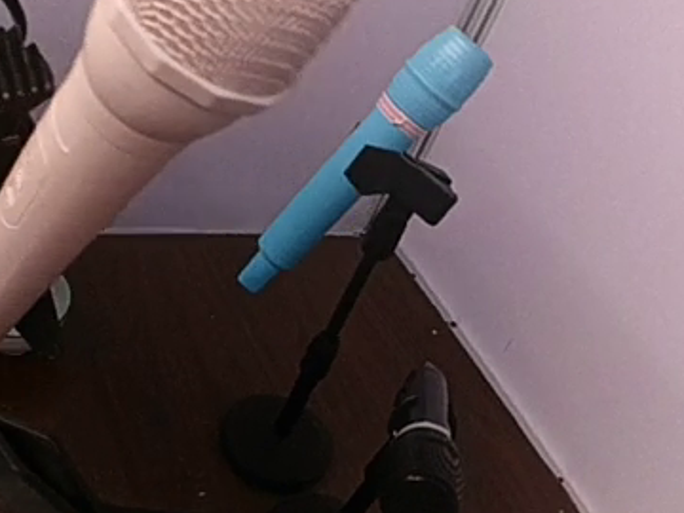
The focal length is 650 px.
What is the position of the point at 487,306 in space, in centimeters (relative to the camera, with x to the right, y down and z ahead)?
(19.5, 6.6, 85.0)

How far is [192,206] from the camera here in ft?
2.79

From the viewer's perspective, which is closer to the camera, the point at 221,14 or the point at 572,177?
the point at 221,14

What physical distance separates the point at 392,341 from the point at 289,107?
1.076 feet

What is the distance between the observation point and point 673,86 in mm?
630

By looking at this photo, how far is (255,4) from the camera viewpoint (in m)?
0.11

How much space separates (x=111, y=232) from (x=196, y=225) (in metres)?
0.14

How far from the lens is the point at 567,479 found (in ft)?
2.37

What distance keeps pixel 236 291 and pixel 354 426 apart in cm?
21.9

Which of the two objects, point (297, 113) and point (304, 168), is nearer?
point (297, 113)

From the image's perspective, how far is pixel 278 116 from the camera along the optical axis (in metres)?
0.83

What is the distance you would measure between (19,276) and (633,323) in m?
0.64

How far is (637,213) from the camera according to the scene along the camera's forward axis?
26.35 inches

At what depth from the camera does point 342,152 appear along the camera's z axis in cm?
41.2

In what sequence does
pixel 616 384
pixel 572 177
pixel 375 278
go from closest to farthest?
pixel 616 384 → pixel 572 177 → pixel 375 278

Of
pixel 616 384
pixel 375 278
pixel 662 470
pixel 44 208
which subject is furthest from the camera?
pixel 375 278

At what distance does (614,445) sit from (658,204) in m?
0.28

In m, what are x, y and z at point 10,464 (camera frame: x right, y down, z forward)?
(-0.085, 0.051, 0.143)

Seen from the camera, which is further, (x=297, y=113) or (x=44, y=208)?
(x=297, y=113)

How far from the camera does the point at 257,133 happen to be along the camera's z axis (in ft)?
2.73

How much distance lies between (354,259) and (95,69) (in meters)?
0.79

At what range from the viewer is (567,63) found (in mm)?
749

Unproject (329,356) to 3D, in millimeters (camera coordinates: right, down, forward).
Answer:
(-10, 80, 516)
